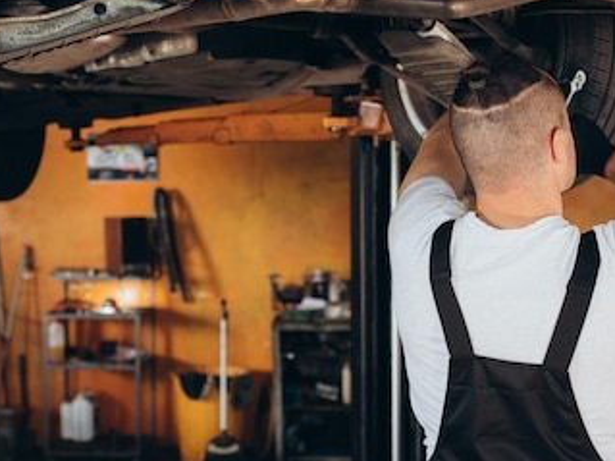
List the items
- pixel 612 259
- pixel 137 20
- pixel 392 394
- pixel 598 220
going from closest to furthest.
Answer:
pixel 612 259 < pixel 137 20 < pixel 392 394 < pixel 598 220

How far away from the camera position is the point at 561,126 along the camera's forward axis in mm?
1499

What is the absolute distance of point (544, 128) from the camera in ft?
4.83

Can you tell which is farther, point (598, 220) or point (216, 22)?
point (598, 220)

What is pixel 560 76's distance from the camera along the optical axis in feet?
7.69

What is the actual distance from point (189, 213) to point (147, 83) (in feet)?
12.1

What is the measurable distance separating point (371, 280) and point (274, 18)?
119 centimetres

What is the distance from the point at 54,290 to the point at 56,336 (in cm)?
41

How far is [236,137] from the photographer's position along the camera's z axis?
4.77 metres

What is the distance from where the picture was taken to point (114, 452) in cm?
638

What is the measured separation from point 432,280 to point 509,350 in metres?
0.15

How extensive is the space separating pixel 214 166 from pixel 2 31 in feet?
15.6

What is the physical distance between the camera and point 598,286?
1374 millimetres

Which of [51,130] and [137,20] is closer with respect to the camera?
[137,20]

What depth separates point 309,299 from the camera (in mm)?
6340

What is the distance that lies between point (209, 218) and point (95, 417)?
4.84 ft

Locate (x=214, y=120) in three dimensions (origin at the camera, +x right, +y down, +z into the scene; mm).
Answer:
(-456, -541, 4944)

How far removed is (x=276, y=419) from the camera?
6.17 meters

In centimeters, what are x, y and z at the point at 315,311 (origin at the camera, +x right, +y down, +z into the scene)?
(5, 49, 620)

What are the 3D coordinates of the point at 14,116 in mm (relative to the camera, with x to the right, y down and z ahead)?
(-1102, -428, 3771)

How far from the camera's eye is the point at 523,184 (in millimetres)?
1479

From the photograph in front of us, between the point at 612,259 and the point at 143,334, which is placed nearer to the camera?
the point at 612,259

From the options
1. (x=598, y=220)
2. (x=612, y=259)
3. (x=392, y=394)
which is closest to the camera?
(x=612, y=259)
